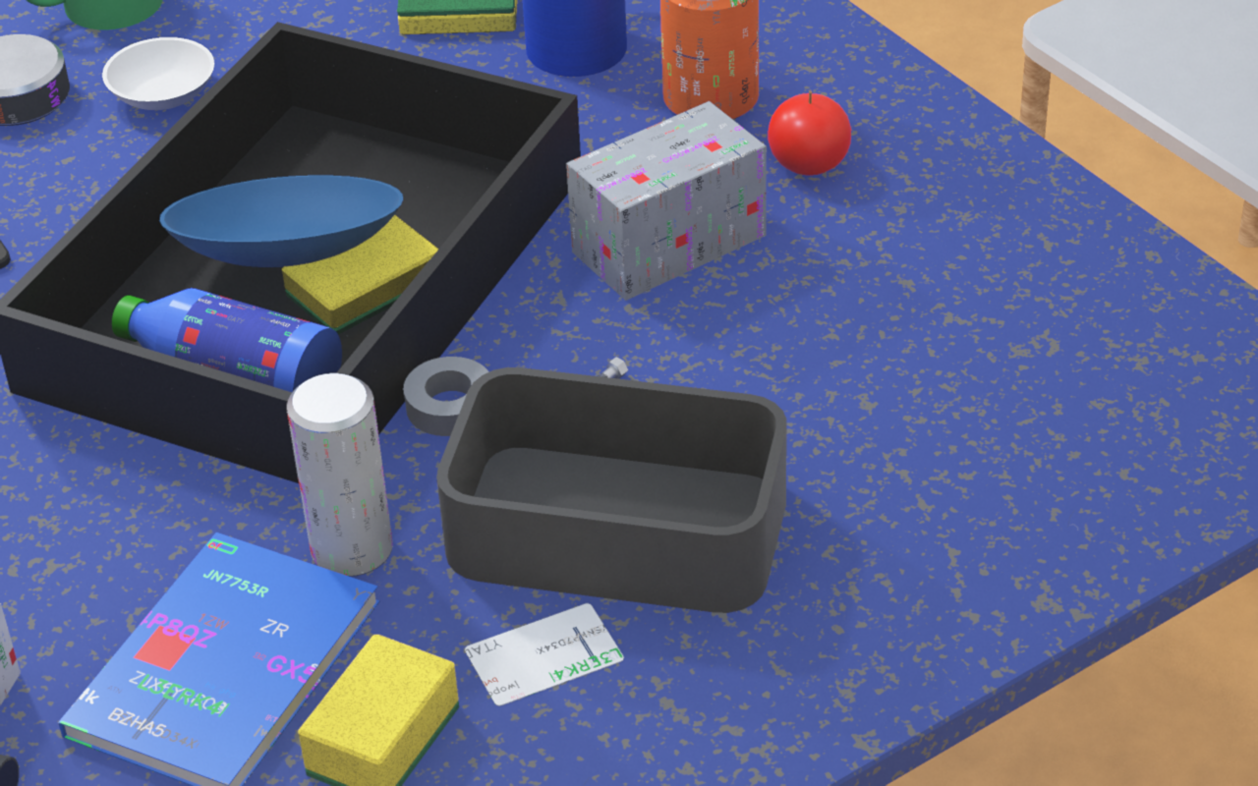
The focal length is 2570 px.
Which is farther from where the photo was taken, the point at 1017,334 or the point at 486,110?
the point at 486,110

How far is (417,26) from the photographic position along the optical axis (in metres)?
2.106

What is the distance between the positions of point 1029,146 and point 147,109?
69.1cm

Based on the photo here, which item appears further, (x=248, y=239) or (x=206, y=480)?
(x=248, y=239)

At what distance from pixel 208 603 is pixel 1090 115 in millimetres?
1933

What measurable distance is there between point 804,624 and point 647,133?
1.409ft

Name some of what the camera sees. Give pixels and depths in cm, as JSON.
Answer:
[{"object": "sponge", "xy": [379, 716], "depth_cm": 150.7}, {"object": "bottle", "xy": [231, 337], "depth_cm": 173.5}]

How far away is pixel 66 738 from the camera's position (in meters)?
1.556

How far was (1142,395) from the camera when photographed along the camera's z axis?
1.754m

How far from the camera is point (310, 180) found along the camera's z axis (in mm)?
1913

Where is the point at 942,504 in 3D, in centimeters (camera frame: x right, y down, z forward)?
(20.5, 7.3, 168.1)

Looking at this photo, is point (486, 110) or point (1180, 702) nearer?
point (486, 110)

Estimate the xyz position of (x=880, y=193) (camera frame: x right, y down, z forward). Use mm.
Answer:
(189, -150, 1933)

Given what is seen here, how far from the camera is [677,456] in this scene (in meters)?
1.707

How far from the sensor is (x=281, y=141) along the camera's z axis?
2.003 metres

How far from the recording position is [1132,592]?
1.616m

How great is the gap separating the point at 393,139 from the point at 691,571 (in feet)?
1.822

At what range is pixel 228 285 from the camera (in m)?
1.872
